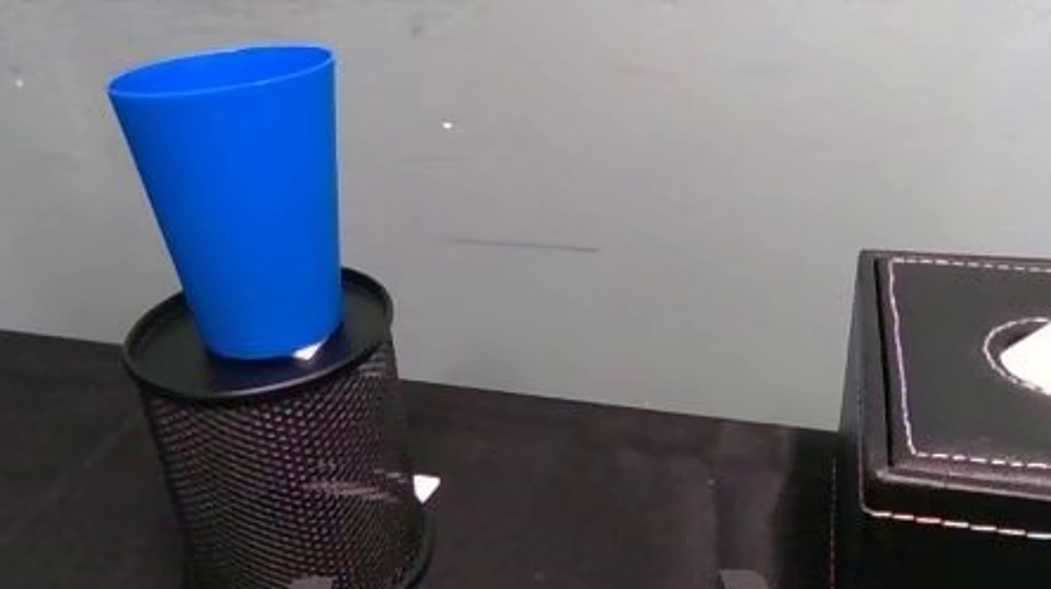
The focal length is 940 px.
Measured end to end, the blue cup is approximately 95 mm.
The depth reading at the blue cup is 238 mm.
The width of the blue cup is 51 mm.
